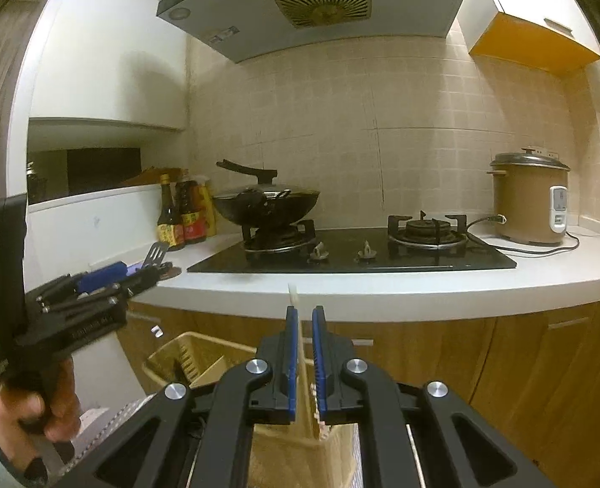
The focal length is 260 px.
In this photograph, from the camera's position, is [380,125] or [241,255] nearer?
[241,255]

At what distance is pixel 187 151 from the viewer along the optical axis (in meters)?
1.04

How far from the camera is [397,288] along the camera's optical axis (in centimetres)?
38.1

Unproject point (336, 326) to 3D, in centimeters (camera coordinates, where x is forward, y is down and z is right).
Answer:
(41.2, 13.6, 6.1)

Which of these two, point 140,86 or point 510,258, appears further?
point 140,86

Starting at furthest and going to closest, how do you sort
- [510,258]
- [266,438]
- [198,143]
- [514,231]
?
[198,143] → [514,231] → [510,258] → [266,438]

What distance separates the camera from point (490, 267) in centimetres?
38.7

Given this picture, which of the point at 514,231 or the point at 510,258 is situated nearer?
the point at 510,258

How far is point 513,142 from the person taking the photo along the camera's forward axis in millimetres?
686

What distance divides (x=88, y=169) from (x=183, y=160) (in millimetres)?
463

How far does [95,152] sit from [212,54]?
2.284 feet

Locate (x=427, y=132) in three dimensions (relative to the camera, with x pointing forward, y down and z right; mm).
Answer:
(791, -404, 453)

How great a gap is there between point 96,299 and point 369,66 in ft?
3.40

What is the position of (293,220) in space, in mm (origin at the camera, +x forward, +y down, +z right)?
(690, -64, -16)

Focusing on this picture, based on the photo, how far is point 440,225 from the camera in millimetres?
583

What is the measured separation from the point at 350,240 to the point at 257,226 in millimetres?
251

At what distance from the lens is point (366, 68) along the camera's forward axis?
78.8 centimetres

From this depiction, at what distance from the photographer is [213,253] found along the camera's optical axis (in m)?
0.73

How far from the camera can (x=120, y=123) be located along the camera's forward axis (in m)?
0.69

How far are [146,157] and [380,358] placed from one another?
4.374 ft

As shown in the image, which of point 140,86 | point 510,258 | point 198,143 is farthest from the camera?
point 198,143

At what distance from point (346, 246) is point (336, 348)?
55.1 cm

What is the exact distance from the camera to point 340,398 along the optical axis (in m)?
0.07
